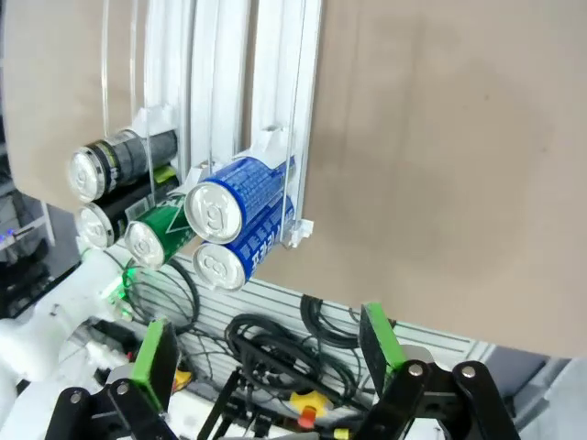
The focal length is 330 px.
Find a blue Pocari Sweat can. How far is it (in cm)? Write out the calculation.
Pixel: (225, 202)
Edge pixels: (216, 172), (258, 214)
Apparent span = √((258 - 216)² + (214 - 172)²) = 59 px
Physical span ≈ 4.6 cm
Distance = focal length × physical span / apparent span = 330 × 4.6 / 59 = 25.7 cm
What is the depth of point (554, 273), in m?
0.315
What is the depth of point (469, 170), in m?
0.303
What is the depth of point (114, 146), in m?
0.291
